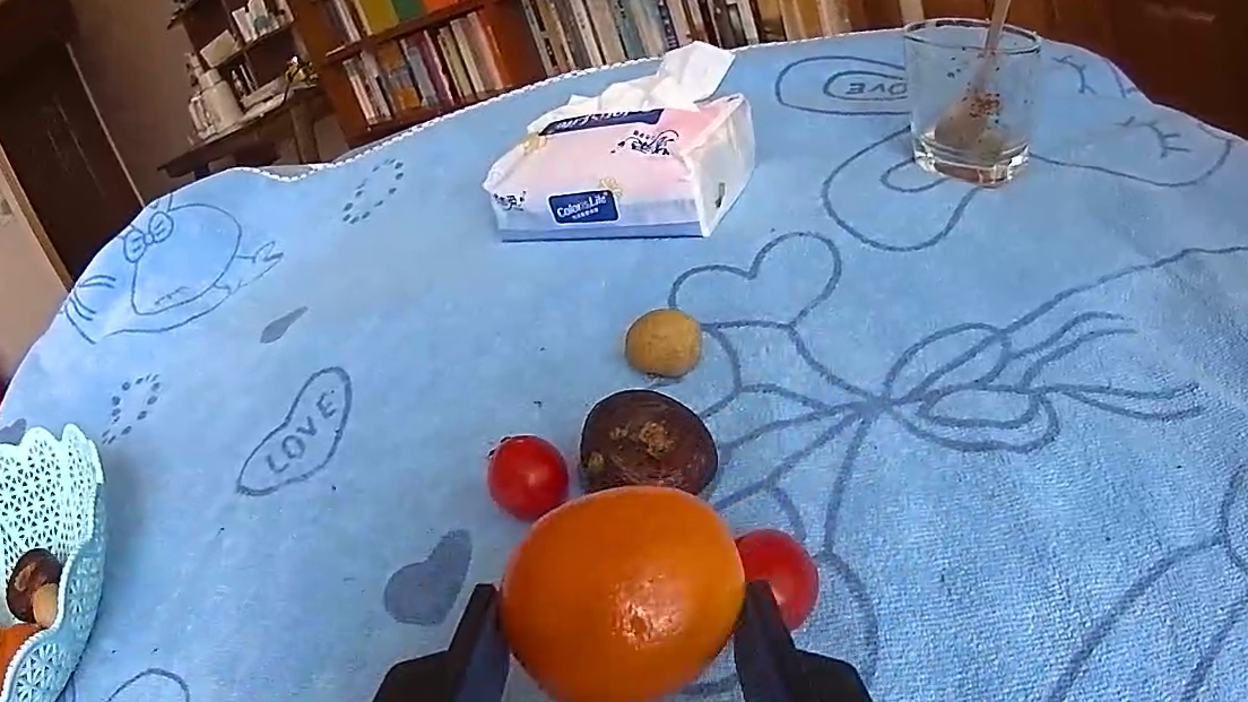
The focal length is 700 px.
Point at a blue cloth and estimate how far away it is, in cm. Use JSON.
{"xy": [1126, 460], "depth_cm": 17.2}
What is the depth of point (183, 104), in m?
3.023
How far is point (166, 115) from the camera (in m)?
3.246
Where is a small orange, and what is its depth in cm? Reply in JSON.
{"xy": [624, 588], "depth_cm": 10.2}
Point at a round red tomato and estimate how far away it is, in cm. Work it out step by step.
Location: (529, 481)
Edge pixels: (487, 477), (568, 477)
Apparent size = 568 - 487 = 81 px
Real size ≈ 2.6 cm
Depth = focal length × real size / apparent size = 700 × 2.6 / 81 = 22.5 cm
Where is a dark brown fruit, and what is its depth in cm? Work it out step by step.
Location: (642, 435)
Edge pixels: (581, 440), (713, 442)
Apparent size = √((713 - 581)² + (442 - 440)²) = 132 px
Real size ≈ 4.0 cm
Depth = focal length × real size / apparent size = 700 × 4.0 / 132 = 21.2 cm
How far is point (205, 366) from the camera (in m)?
0.389
